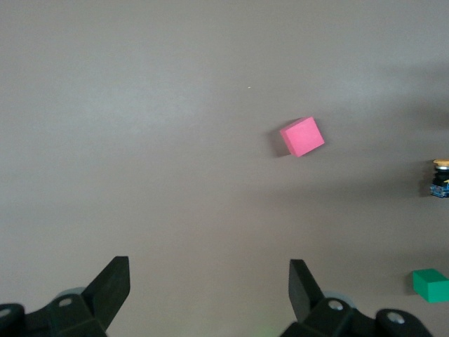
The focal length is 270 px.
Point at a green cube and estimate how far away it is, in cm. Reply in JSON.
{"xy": [431, 284], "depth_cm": 58.9}
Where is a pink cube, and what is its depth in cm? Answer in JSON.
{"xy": [302, 136], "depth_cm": 53.3}
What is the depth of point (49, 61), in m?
0.57
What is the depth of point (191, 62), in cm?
56.4
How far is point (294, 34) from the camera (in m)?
0.55
